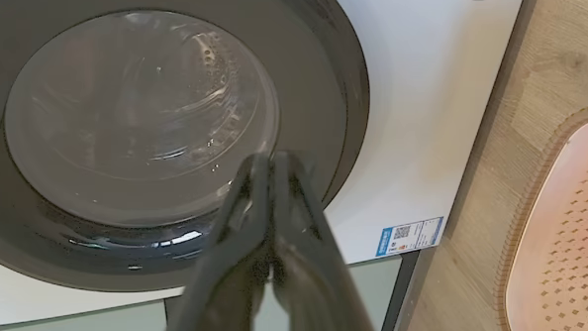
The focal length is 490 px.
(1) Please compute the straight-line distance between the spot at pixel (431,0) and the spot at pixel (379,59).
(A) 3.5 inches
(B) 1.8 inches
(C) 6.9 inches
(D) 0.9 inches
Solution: (A)
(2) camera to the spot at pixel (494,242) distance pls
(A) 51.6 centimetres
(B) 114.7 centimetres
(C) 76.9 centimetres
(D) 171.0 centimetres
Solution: (C)
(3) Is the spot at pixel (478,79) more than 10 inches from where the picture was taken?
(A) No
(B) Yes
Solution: (B)
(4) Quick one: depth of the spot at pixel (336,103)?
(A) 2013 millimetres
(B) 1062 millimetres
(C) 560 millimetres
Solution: (C)
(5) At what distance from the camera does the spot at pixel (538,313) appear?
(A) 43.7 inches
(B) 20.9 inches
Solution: (B)
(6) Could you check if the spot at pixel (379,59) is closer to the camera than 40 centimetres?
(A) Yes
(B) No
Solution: (B)
